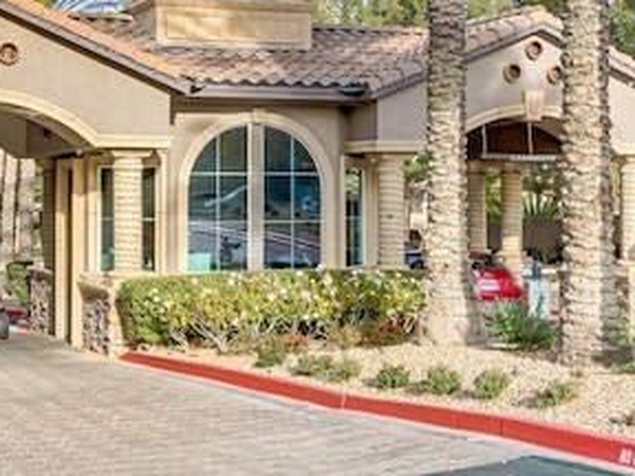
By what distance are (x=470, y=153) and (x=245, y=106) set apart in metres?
6.28

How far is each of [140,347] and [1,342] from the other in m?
4.07

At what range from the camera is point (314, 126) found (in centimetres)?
1947

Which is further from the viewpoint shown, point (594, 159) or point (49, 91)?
point (49, 91)

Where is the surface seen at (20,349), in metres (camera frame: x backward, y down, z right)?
(-19.04, 1.77, -4.72)

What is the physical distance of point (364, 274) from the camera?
17631 millimetres

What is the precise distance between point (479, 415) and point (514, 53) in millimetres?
9933

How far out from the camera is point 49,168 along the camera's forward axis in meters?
21.5

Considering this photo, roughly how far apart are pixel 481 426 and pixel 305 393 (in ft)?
8.58

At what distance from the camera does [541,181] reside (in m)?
39.6

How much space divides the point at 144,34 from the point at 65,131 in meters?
3.89

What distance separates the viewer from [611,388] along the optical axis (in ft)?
38.5

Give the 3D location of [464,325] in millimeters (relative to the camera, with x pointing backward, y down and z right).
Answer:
(-15026, 1073, 1814)

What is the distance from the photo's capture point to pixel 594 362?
13.2m

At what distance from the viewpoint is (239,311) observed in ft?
54.3

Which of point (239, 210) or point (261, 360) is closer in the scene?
point (261, 360)

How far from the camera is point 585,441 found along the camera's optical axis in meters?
10.2

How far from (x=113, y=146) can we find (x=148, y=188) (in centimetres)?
160

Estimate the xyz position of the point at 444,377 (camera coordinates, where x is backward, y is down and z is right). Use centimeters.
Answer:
(-1231, 141, 128)

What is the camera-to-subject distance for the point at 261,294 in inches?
656

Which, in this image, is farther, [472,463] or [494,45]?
[494,45]

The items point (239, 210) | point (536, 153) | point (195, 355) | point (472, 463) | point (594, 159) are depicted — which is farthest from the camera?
point (536, 153)

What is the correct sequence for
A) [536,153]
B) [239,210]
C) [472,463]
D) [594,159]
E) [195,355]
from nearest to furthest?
1. [472,463]
2. [594,159]
3. [195,355]
4. [239,210]
5. [536,153]
